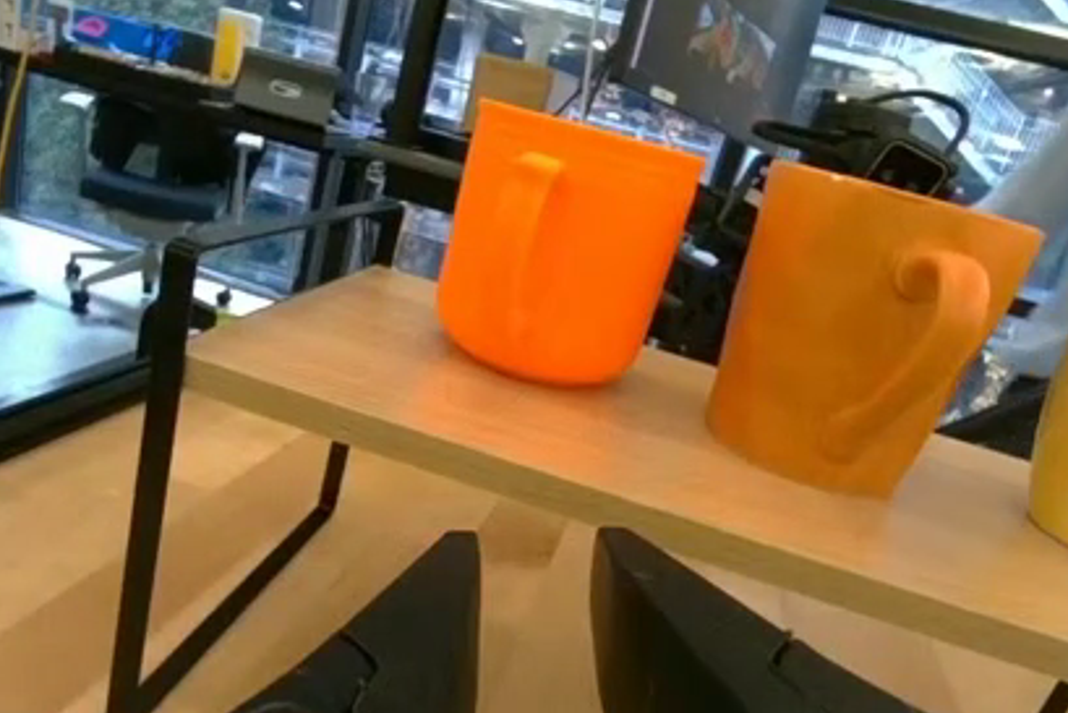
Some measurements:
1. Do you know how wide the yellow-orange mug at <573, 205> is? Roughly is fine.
around 0.08m
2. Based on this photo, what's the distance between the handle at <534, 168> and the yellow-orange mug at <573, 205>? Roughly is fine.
around 0.02m
